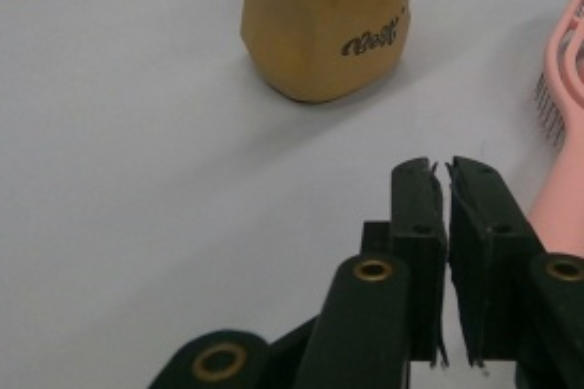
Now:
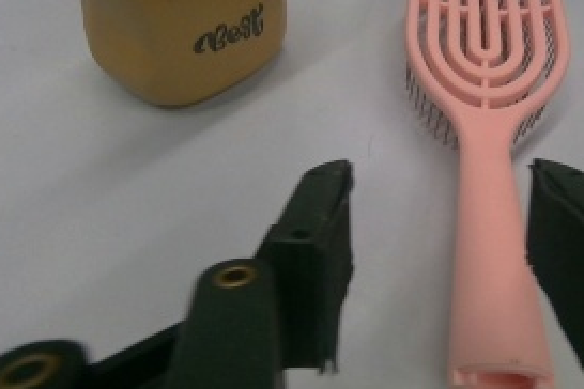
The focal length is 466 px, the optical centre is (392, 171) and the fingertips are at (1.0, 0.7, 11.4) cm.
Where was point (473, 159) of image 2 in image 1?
[574, 157]
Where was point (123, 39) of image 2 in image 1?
[284, 39]
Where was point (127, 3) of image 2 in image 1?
[299, 8]
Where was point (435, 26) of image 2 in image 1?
[576, 44]
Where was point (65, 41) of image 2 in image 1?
[217, 43]
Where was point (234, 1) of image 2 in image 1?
[380, 12]
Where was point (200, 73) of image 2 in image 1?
[340, 74]
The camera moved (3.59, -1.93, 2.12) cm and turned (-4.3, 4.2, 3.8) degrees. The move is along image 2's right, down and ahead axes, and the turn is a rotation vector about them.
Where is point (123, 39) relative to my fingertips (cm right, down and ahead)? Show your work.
In image 1: (284, 39)
Lens distortion: small
With the camera's turn undone = (284, 39) rotated by (4.3, -4.2, -3.8) degrees = (234, 6)
Parallax in x = 234 - 123 = 111 px
Pixels from centre = 234 - 392 = -158 px
Depth = (focal length * move right - pixels from centre * move ahead) / parallax = (466 * 3.59 - (-158) * 2.12) / 111 = (1672.94 - (-334.96)) / 111 = 2007.9 / 111 = 18.1 cm
Right of the camera = (x - centre x) * depth / focal length = (123 - 392) * 18.1 / 466 = -10.4 cm
Down from the camera = (y - centre y) * depth / focal length = (39 - 171) * 18.1 / 466 = -5.1 cm
Offset = (right, down, depth) - fingertips = (-10.4, -5.1, 18.1) - (1.0, 0.7, 11.4) = (-11.4, -5.8, 6.7) cm
Is that point where the fingertips would close? no
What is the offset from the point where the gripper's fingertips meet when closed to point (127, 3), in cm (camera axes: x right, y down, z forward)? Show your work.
In image 1: (299, 8)
Lens distortion: small
With the camera's turn undone = (299, 8) rotated by (4.3, -4.2, -3.8) degrees = (247, -28)
Parallax in x = 247 - 127 = 120 px
Pixels from centre = 247 - 392 = -145 px
Depth = (focal length * move right - pixels from centre * move ahead) / parallax = (466 * 3.59 - (-145) * 2.12) / 120 = (1672.94 - (-307.4)) / 120 = 1980.34 / 120 = 16.5 cm
Right of the camera = (x - centre x) * depth / focal length = (127 - 392) * 16.5 / 466 = -9.4 cm
Down from the camera = (y - centre y) * depth / focal length = (3 - 171) * 16.5 / 466 = -5.9 cm
Offset = (right, down, depth) - fingertips = (-9.4, -5.9, 16.5) - (1.0, 0.7, 11.4) = (-10.4, -6.6, 5.1) cm
Is that point where the fingertips would close? no
